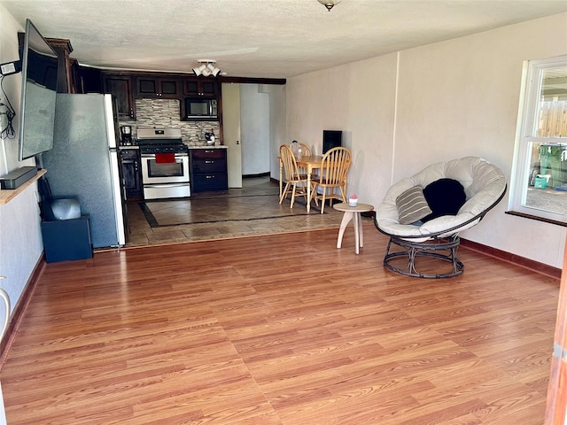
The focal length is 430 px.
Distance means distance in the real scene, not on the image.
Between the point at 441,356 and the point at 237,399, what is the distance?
120cm

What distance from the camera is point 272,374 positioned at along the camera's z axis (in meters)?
2.30

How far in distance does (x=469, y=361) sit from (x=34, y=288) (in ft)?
10.6

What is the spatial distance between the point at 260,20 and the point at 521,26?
2.30m

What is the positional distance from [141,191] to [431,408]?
630 centimetres

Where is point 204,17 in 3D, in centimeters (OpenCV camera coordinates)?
(-65, -160, 353)

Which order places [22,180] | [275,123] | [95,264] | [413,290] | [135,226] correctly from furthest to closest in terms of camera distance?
[275,123], [135,226], [95,264], [413,290], [22,180]

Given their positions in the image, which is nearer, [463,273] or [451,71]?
[463,273]

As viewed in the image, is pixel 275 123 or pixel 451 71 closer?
pixel 451 71

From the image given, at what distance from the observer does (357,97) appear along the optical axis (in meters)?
6.22

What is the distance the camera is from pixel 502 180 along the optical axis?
366cm

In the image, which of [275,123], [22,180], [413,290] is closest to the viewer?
[22,180]

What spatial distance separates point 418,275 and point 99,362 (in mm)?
2584

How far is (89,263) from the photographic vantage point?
4.13 m

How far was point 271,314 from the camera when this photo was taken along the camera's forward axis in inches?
119

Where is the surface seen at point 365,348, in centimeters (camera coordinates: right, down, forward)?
(49, 81, 257)

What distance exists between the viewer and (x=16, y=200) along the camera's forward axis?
3.21 m

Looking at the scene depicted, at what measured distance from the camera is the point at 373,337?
2701mm

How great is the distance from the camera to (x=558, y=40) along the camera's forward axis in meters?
3.52

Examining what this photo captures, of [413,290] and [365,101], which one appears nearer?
[413,290]

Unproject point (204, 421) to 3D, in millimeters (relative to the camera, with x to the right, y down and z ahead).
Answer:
(-355, 937, 1931)

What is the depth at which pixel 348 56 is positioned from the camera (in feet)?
18.5

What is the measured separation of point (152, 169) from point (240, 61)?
8.06ft
